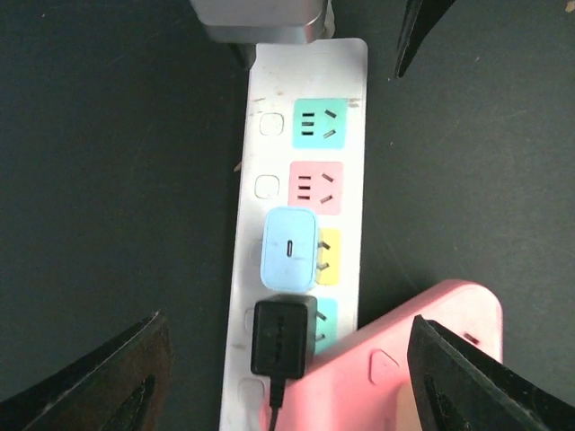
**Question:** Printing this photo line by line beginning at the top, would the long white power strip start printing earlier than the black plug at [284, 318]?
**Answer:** Yes

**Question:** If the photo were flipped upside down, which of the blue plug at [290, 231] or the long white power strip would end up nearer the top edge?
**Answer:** The blue plug

